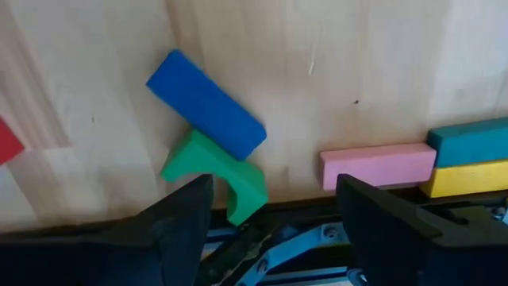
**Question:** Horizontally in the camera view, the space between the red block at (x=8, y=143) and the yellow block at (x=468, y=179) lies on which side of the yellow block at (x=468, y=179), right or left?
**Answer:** left

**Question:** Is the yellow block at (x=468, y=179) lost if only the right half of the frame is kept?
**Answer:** no

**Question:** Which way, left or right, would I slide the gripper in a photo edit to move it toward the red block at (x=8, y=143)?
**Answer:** left

